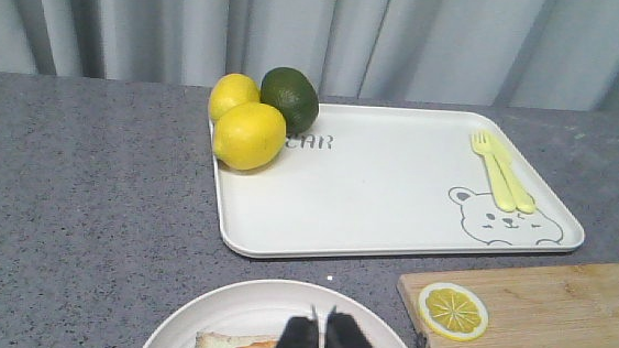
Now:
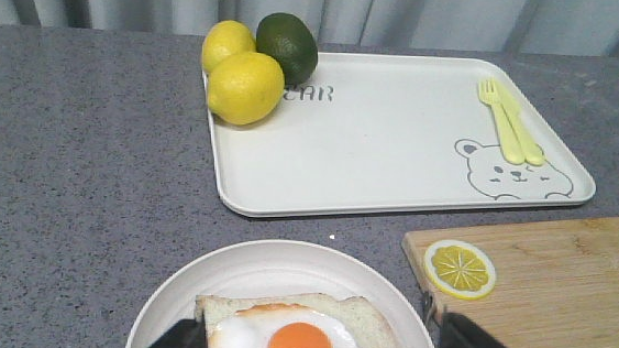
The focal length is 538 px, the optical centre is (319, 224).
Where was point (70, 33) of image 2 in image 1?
[85, 83]
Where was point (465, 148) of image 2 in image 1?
[458, 195]
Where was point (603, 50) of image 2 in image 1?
[591, 104]
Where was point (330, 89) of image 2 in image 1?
[330, 138]
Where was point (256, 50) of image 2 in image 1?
[260, 100]
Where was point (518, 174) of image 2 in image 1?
[509, 221]
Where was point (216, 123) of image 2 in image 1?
[220, 168]
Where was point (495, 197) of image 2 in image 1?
[487, 243]
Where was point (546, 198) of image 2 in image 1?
[537, 245]
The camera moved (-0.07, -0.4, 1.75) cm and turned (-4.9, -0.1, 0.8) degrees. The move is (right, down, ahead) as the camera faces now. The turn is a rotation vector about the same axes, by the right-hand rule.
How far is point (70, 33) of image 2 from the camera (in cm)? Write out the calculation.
In image 1: (85, 83)
Lens distortion: small
With the camera's turn undone = (85, 83) rotated by (4.9, 0.1, -0.8) degrees = (78, 36)
Parallax in x = 78 - 70 = 8 px, too small to triangulate
Depth by eye ≈ 60.8 cm
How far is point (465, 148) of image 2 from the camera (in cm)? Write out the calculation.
In image 1: (458, 195)
Lens distortion: small
With the camera's turn undone = (458, 195) rotated by (4.9, 0.1, -0.8) degrees = (459, 147)
Parallax in x = 459 - 465 = -6 px, too small to triangulate
Depth by eye ≈ 57.1 cm
